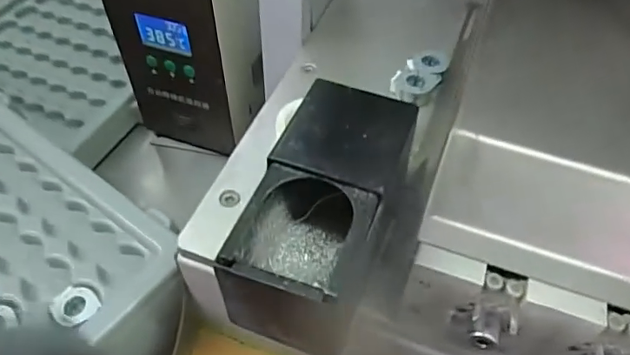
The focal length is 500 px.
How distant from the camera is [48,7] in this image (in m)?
0.70

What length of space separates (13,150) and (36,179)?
0.04 meters

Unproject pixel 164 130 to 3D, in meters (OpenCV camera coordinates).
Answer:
(-0.163, -0.051, 0.546)

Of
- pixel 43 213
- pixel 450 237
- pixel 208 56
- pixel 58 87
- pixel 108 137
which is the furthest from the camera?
pixel 58 87

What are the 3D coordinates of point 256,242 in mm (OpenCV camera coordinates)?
(-26, 29, 227)

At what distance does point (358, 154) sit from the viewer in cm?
22.3

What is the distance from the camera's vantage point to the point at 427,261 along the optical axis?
0.20 m

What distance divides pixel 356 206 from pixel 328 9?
24.6cm

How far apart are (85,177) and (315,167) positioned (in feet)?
0.72

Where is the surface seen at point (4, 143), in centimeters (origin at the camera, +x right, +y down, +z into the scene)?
(-24.6, -2.7, 40.0)

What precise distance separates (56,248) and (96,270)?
0.115ft

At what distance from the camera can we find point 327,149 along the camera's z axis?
22.5cm

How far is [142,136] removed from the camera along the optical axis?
22.85 inches

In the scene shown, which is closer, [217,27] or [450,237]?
[450,237]

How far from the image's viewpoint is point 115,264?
332mm

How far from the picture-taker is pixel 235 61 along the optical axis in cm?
46.2

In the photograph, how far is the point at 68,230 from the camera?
1.150 feet

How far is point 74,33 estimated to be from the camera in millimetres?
666

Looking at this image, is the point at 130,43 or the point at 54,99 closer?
the point at 130,43

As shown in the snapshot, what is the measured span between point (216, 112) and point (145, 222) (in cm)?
18.4

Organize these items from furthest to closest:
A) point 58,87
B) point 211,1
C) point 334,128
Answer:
point 58,87
point 211,1
point 334,128

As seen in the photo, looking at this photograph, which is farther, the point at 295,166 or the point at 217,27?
the point at 217,27

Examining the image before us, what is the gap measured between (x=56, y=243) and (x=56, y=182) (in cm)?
5.1
